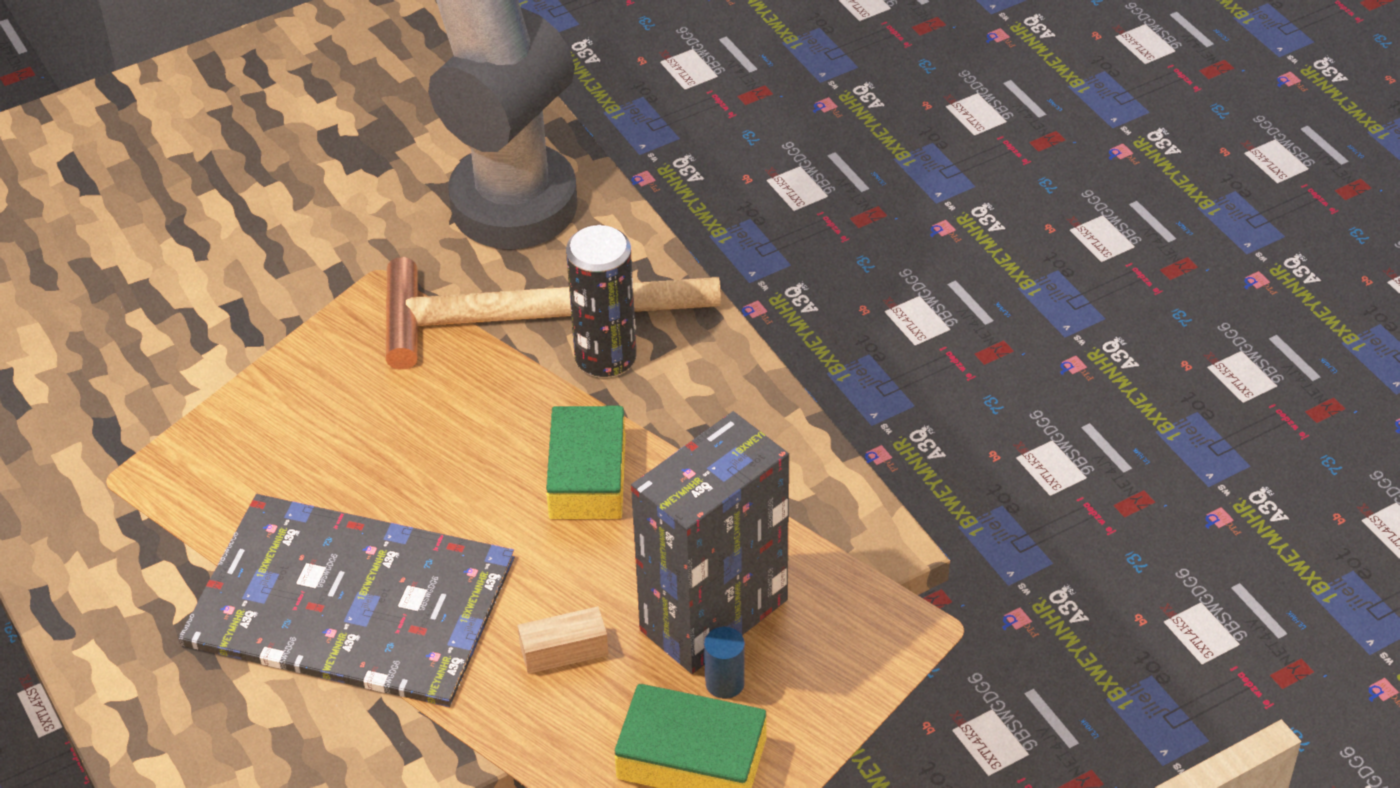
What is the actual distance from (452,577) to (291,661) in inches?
5.59

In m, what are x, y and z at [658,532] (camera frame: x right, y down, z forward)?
(-0.030, 0.100, 1.802)

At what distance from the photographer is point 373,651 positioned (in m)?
1.900

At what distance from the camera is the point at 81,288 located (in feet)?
7.186

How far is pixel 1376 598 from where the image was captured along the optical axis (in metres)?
2.687

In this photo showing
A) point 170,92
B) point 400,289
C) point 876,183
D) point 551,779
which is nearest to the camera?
point 551,779

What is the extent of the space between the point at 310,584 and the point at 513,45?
1.601 feet

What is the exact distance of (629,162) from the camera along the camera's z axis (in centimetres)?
318.5

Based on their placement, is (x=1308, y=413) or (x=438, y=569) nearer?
(x=438, y=569)

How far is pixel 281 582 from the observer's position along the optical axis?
194.7 centimetres

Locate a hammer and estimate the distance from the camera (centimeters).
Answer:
[507, 305], 213.3 centimeters

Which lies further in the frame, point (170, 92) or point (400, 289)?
point (170, 92)

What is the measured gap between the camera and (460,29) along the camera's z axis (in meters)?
2.073

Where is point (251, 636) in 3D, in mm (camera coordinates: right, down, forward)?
(-345, 186, 1912)

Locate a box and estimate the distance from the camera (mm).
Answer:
(711, 538), 1797 mm

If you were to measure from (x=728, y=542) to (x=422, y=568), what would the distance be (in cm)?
27.6

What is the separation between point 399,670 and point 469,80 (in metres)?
0.514

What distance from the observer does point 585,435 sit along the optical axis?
2.008 metres

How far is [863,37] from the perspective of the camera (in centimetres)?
334.7
